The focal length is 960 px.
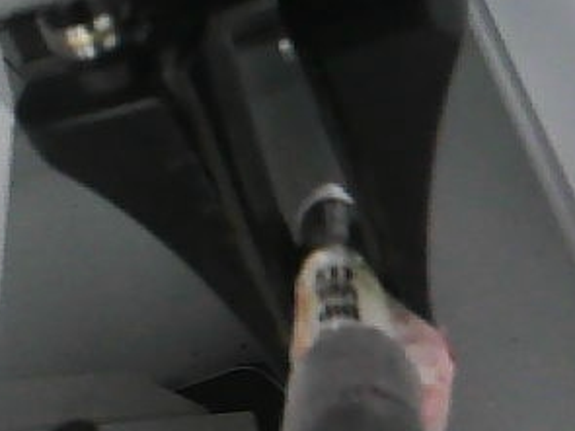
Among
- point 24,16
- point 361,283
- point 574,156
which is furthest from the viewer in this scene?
point 574,156

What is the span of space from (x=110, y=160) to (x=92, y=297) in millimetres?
1177

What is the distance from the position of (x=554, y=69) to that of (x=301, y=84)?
1.197 ft

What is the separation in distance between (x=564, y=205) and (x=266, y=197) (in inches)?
13.82

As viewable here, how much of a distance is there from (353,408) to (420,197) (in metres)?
0.054

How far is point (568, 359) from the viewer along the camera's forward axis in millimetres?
1113

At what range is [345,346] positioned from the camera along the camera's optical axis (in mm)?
132

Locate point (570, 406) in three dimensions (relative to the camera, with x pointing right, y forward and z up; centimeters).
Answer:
(32.8, 109.4, -22.2)

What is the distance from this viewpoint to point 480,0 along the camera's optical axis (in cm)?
52.6

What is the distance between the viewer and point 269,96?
0.466ft

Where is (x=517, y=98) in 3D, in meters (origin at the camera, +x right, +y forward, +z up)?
(0.122, 0.501, 0.062)

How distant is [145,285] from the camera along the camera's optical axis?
1.278 meters

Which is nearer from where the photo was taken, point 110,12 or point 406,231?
point 110,12

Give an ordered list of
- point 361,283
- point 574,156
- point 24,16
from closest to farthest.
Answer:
1. point 24,16
2. point 361,283
3. point 574,156

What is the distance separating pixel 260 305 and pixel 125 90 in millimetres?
49

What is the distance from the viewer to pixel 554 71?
1.561ft

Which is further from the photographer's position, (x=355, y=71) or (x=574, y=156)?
(x=574, y=156)

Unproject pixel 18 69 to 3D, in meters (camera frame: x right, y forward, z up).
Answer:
(-0.036, 0.134, 0.020)

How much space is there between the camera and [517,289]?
1.161 metres

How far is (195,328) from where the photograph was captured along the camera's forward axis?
4.074 ft

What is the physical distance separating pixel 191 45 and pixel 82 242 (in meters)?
1.212

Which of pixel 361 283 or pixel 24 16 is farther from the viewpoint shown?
pixel 361 283

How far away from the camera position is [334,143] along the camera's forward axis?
0.145 metres
